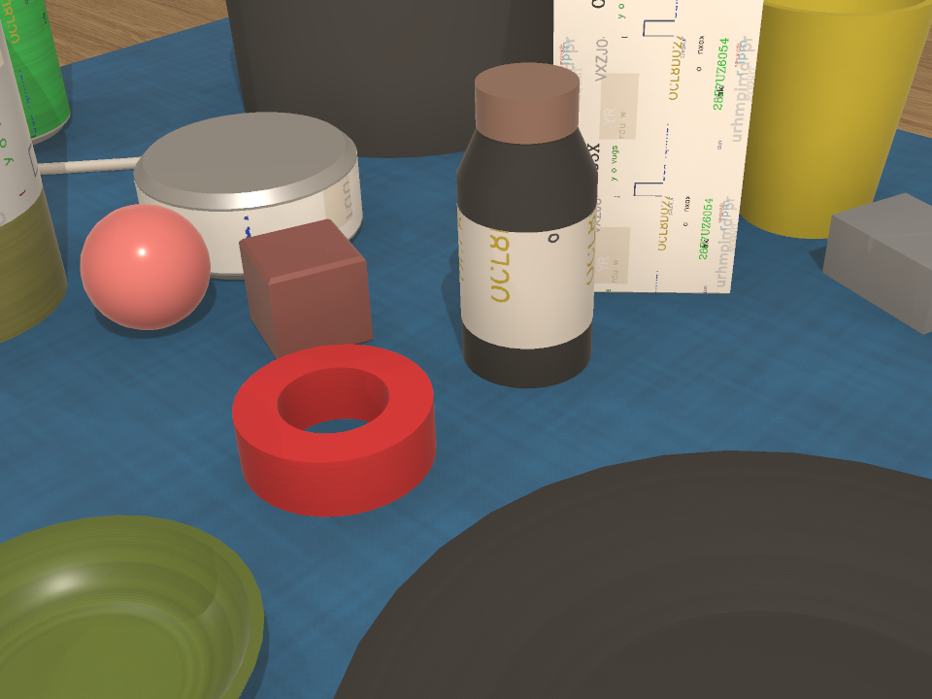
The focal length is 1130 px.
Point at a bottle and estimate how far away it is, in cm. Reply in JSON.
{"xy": [527, 229], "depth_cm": 32.6}
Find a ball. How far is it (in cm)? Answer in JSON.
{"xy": [145, 267], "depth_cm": 36.5}
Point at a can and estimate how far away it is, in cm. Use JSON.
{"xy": [252, 180], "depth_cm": 41.0}
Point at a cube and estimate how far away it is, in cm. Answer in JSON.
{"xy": [307, 287], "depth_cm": 35.9}
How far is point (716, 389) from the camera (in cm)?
35.3
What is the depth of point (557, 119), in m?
0.316
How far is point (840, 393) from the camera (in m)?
0.349
